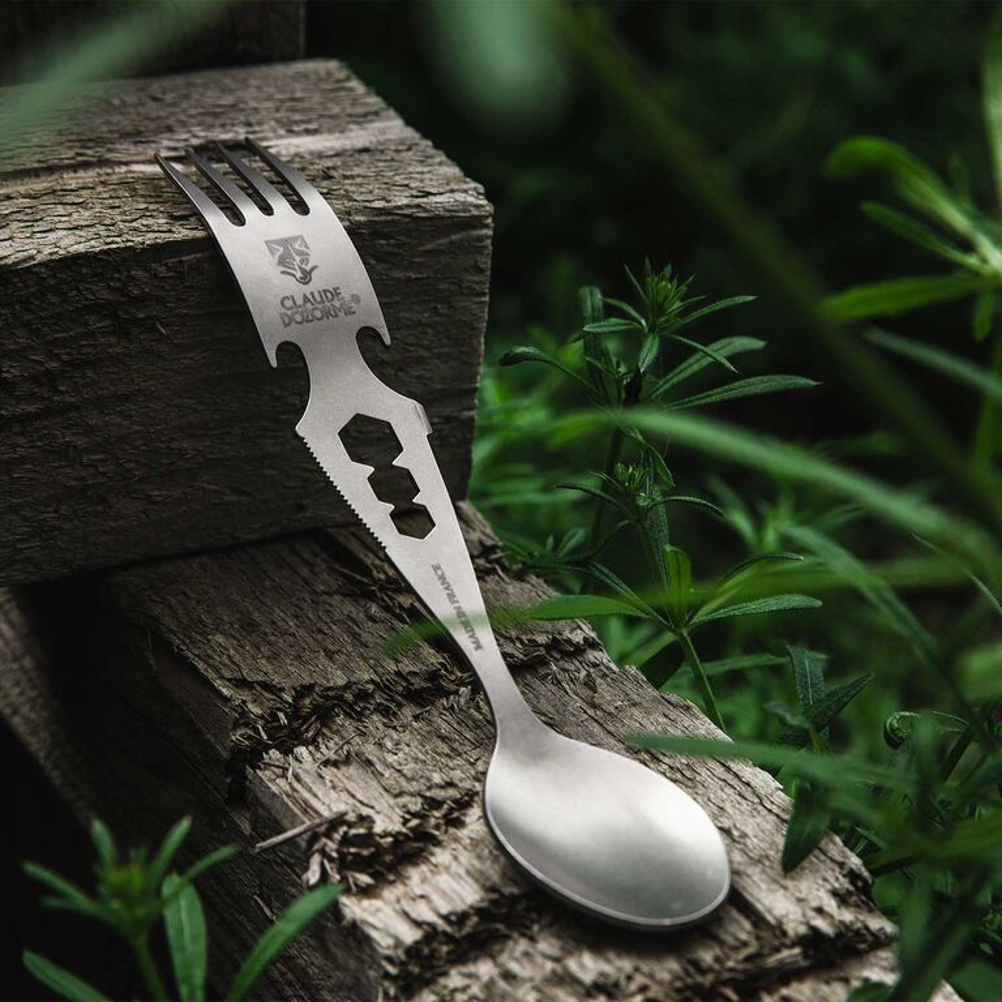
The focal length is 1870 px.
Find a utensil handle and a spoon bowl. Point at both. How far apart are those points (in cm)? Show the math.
Utensil handle: at (406, 553), depth ≈ 36.6 cm
Spoon bowl: at (604, 833), depth ≈ 33.4 cm
Offset in the image plane ≈ 6.1 cm
Depth offset = 36.6 − 33.4 = 3.2 cm
Straight-line distance = √(offset in the image plane² + depth offset²) = √(6.1² + 3.2²) = 6.9 cm
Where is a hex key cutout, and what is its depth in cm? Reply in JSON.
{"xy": [385, 474], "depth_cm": 42.4}
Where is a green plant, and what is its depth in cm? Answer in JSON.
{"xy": [642, 470], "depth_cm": 37.8}
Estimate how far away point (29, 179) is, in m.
0.406
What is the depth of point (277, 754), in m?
0.360
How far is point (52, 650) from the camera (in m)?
0.453
